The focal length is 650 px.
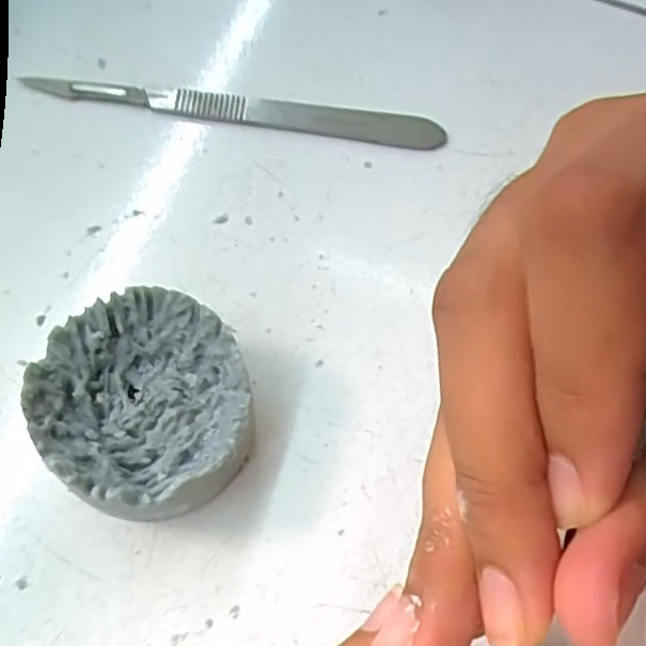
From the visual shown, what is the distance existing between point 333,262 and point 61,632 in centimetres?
12.1

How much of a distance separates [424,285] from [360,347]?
0.029 m

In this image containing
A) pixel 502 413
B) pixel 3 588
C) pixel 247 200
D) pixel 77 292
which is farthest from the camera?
pixel 247 200

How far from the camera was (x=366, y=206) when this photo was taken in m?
0.208

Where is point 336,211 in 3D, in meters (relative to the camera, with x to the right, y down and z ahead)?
(0.004, -0.035, 0.207)

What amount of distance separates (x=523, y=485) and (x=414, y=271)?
0.118 meters

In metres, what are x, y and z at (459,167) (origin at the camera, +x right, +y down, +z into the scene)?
(0.046, -0.053, 0.221)

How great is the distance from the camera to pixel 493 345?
91 millimetres

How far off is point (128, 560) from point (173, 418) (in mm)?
36

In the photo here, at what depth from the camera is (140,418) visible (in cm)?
16.2

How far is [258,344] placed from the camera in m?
0.186

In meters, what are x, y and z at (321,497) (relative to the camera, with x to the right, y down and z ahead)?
(0.000, 0.046, 0.170)

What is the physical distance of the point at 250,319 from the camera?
188mm

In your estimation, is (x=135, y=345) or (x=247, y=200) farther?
(x=247, y=200)

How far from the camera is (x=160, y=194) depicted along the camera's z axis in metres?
0.201

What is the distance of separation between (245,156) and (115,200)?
0.043 metres

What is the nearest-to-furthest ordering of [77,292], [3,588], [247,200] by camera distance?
[3,588] < [77,292] < [247,200]

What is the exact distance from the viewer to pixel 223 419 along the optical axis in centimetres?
16.5

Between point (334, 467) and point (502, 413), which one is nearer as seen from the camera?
point (502, 413)

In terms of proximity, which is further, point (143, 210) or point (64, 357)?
point (143, 210)

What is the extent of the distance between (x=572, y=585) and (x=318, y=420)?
0.100 m

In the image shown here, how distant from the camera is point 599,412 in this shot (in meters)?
0.083

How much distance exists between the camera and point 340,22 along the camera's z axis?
0.331 m
